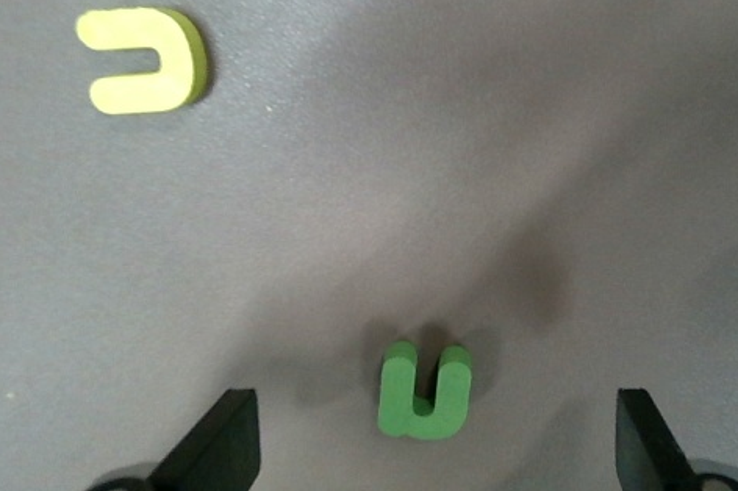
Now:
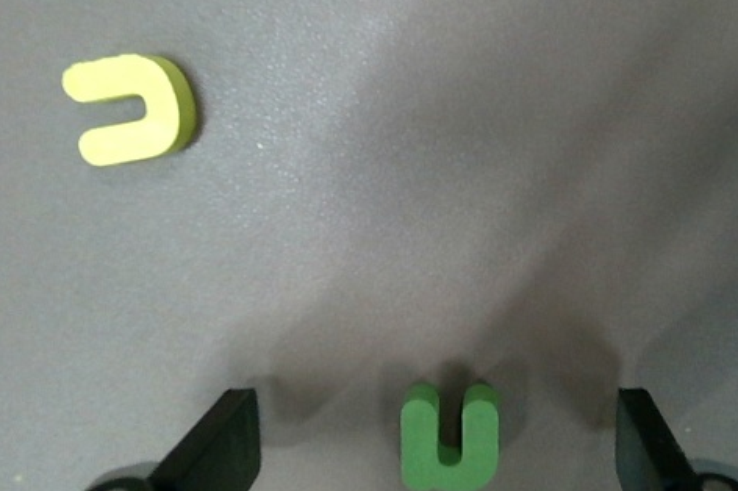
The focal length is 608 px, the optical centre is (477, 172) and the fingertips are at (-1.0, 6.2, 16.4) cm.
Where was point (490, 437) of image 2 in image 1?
[462, 394]
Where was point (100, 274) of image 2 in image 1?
[101, 214]
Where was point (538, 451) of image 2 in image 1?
[502, 408]
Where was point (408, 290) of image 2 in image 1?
[398, 256]
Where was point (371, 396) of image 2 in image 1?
[354, 348]
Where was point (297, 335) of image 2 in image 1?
[290, 288]
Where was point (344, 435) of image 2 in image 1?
[327, 383]
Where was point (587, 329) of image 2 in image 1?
[557, 305]
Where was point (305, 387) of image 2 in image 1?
[294, 336]
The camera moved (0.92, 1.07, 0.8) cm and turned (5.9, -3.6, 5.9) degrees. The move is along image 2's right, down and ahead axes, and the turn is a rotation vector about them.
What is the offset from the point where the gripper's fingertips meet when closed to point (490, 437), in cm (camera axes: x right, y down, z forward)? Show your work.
In image 1: (462, 394)
Lens distortion: small
Corrected for the turn = (462, 394) rotated by (-5.9, 3.6, -5.9) degrees = (528, 467)
Parallax in x = 528 − 490 = 38 px
Pixels from centre = 528 − 477 = 51 px
Depth = (focal length × move right − pixels from centre × move ahead) / parallax = (608 × 0.92 − 51 × 0.8) / 38 = (559.36 − 40.8) / 38 = 518.56 / 38 = 13.6 cm
Right of the camera = (x − centre x) × depth / focal length = (490 − 477) × 13.6 / 608 = 0.3 cm
Down from the camera = (y − centre y) × depth / focal length = (437 − 172) × 13.6 / 608 = 5.9 cm
From the fingertips = (right, down, depth) − fingertips = (0.3, 5.9, 13.6) − (-1.0, 6.2, 16.4) = (1.3, -0.3, -2.8) cm
Is that point where the fingertips would close? maybe
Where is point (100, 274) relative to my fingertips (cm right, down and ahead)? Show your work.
In image 1: (101, 214)
Lens distortion: small
Corrected for the turn = (101, 214) rotated by (-5.9, 3.6, -5.9) degrees = (156, 311)
Parallax in x = 156 − 100 = 56 px
Pixels from centre = 156 − 477 = -321 px
Depth = (focal length × move right − pixels from centre × move ahead) / parallax = (608 × 0.92 − (-321) × 0.8) / 56 = (559.36 − (-256.8)) / 56 = 816.16 / 56 = 14.6 cm
Right of the camera = (x − centre x) × depth / focal length = (100 − 477) × 14.6 / 608 = -9.1 cm
Down from the camera = (y − centre y) × depth / focal length = (274 − 172) × 14.6 / 608 = 2.4 cm
From the fingertips = (right, down, depth) − fingertips = (-9.1, 2.4, 14.6) − (-1.0, 6.2, 16.4) = (-8.1, -3.8, -1.8) cm
Is that point where the fingertips would close? no
